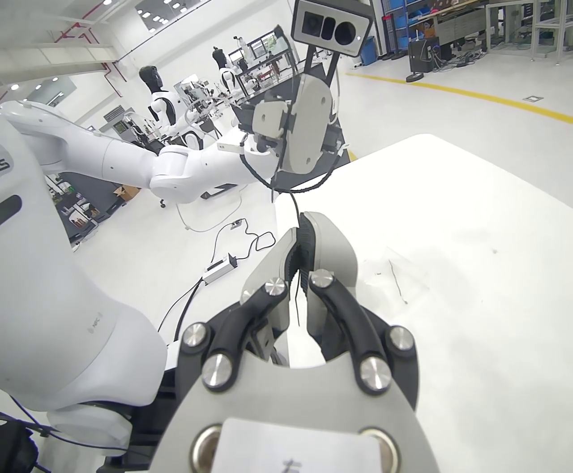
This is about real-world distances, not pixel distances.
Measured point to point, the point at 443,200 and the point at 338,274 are 21 inches apart.
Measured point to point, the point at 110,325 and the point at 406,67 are 205 inches apart.
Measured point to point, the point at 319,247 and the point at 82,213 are 221 inches apart.
